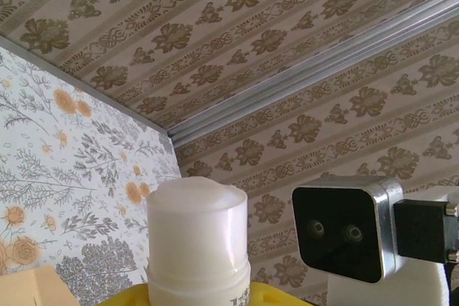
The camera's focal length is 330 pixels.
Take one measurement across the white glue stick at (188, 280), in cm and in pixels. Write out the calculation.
True span: about 2.3 cm
Edge pixels: (148, 280), (248, 280)
Span in pixels = 248 - 148 = 100 px
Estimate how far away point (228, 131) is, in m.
0.81
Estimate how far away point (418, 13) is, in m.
0.64
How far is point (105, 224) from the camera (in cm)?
46.8
